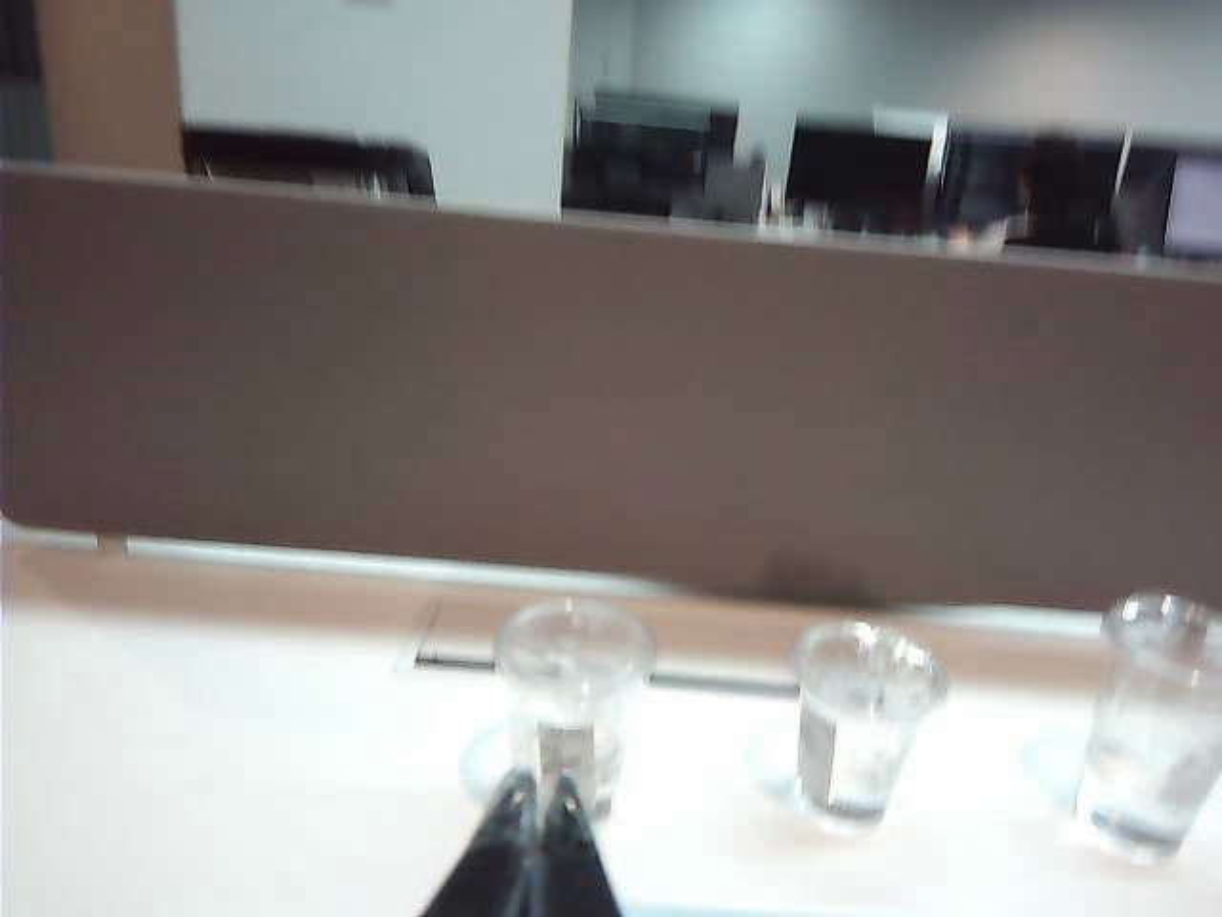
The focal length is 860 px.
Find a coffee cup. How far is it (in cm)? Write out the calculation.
Location: (863, 723)
Edge pixels: (870, 625), (870, 822)
Span in pixels = 822 - 625 = 197 px
True span: about 12.4 cm
Distance from the camera = focal length * true span / span in pixels = 860 * 12.4 / 197 = 54.1 cm
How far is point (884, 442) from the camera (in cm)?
73.1
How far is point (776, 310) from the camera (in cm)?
68.9
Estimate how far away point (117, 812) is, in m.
0.529
